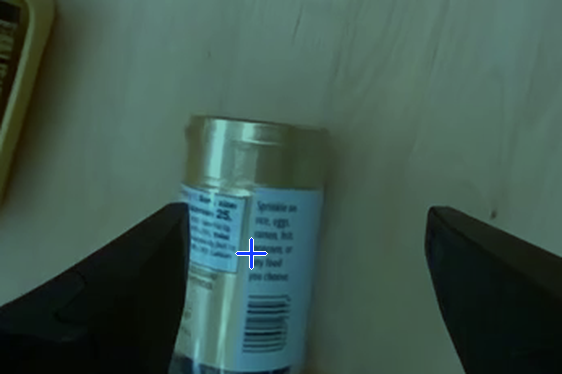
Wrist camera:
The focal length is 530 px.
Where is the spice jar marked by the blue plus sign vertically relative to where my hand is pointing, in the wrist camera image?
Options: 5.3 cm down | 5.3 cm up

5.3 cm down

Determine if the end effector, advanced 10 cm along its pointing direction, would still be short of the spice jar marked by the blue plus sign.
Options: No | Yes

No

